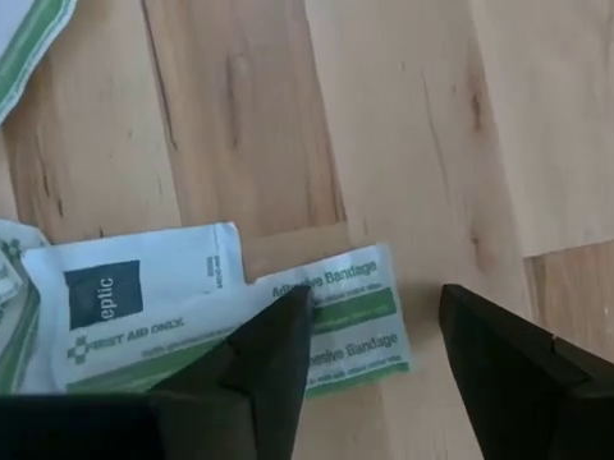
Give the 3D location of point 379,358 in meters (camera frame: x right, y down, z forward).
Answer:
(0.018, 0.032, 0.101)

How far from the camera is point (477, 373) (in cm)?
8.1

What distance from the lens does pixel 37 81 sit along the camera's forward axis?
4.06 inches

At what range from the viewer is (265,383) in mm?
65

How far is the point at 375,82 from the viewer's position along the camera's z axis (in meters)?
0.098

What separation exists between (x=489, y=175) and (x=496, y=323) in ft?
0.124

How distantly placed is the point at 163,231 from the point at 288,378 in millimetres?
47

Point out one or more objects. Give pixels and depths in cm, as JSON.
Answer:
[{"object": "green-and-white bandage packet", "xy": [338, 317], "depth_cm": 10.1}, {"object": "white antiseptic packet", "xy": [136, 300], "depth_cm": 10.2}]

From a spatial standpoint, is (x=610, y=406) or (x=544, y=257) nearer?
(x=610, y=406)

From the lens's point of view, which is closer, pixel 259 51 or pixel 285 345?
pixel 285 345

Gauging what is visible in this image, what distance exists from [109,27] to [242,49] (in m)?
0.032

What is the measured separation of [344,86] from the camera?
0.098 m

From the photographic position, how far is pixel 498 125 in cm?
9.6

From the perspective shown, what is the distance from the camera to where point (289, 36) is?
9.9cm

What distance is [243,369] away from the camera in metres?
0.064

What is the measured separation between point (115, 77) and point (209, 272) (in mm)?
51

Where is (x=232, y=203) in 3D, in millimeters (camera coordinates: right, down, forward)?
(-18, -6, 101)
